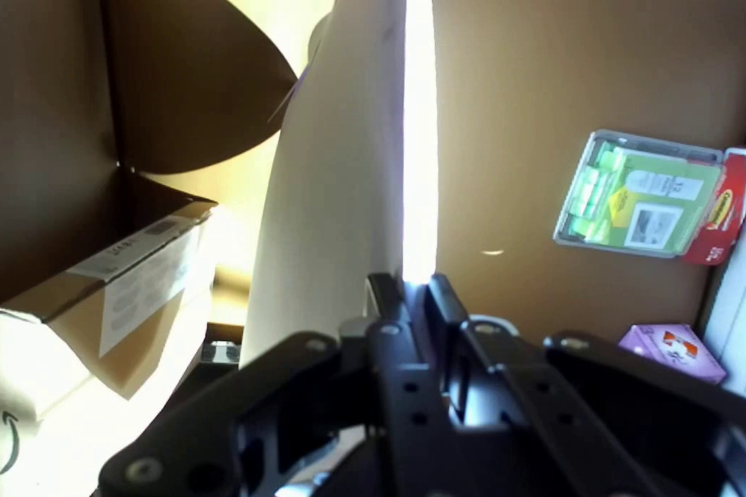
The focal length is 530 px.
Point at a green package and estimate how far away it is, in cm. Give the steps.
Location: (644, 195)
Opposite edges: (647, 255), (663, 140)
Apparent size = √((663 − 647)² + (255 − 140)²) = 116 px
Actual size ≈ 9.5 cm
Depth = focal length × actual size ÷ apparent size = 530 × 9.5 ÷ 116 = 43.4 cm
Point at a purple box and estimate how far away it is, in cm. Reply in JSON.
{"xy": [673, 351], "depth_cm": 49.3}
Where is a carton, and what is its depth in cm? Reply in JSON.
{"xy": [83, 380], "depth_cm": 30.0}
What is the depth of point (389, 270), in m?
0.163
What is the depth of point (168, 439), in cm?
9.0
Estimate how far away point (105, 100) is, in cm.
42.5
